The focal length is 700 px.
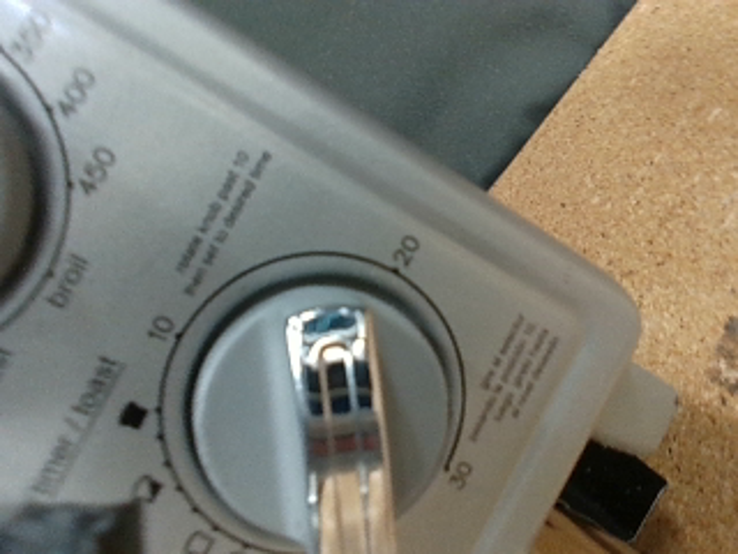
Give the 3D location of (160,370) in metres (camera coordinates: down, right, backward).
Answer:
(0.013, -0.029, -0.094)

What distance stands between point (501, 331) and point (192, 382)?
45 mm

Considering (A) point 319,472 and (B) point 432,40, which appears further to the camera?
(B) point 432,40

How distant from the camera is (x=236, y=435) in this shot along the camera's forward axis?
0.307 ft

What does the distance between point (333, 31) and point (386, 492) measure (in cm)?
31.6

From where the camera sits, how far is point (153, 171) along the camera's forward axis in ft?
0.30

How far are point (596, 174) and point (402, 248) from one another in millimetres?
211

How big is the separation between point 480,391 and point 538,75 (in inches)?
11.52

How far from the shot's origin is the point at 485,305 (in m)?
0.10

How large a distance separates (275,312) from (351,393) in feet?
0.05

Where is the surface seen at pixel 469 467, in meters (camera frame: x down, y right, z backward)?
(0.029, 0.013, -0.107)

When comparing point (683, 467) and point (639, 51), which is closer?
point (683, 467)

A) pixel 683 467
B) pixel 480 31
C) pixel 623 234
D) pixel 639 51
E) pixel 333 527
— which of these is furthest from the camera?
pixel 480 31

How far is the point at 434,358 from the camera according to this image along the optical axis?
9.9 cm

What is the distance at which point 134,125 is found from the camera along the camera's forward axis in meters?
0.09

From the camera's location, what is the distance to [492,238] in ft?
0.34

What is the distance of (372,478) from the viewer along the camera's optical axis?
9.0cm

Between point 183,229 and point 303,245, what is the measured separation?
16mm

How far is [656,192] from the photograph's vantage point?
25.0 centimetres

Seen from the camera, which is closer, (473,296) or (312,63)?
(473,296)

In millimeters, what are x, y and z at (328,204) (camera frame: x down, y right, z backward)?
(-10, -7, -97)

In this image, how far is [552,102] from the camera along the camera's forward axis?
36.7cm

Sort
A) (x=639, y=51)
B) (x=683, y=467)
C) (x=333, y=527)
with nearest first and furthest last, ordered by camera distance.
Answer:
(x=333, y=527) < (x=683, y=467) < (x=639, y=51)
